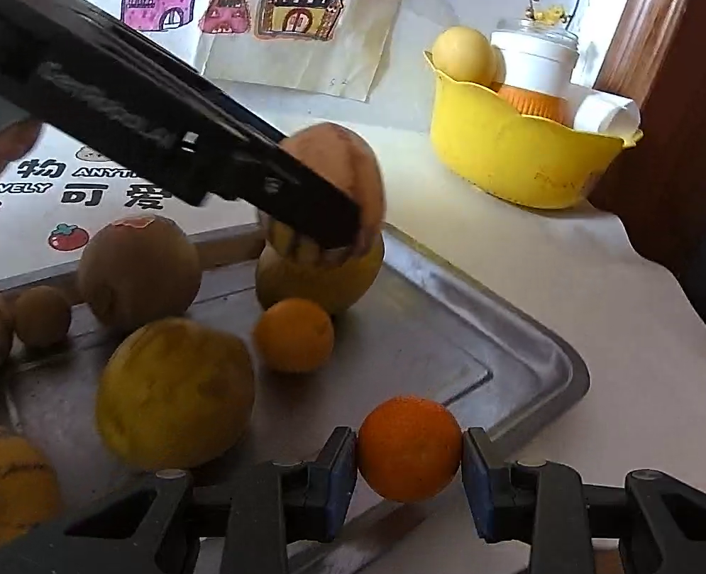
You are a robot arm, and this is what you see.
Looking at this photo, what's the depth of the spot at column 175, row 326, in centimeters? Tell me briefly.
Answer: Roughly 17.1 cm from the viewpoint.
Looking at this photo, what's the depth of the spot at column 692, row 197, in centimeters? Tell me briefly.
Answer: Roughly 59.0 cm from the viewpoint.
Looking at this photo, what's the depth of the spot at column 521, row 494, in centimeters? Tell me briefly.
Answer: Roughly 9.8 cm from the viewpoint.
Looking at this photo, what's the depth of the spot at column 160, row 194, in centimeters? Tell me briefly.
Answer: Roughly 36.0 cm from the viewpoint.
Looking at this photo, what's the depth of the spot at column 494, row 343, in centimeters? Tell me briefly.
Answer: Roughly 29.6 cm from the viewpoint.
Looking at this photo, what's the depth of the spot at column 526, row 389, in centimeters? Tell me briefly.
Answer: Roughly 26.9 cm from the viewpoint.
How far away from the viewer does the spot at column 382, row 539 sit, in centimeters? Answer in a sentence.
Answer: It's 17.1 cm away.
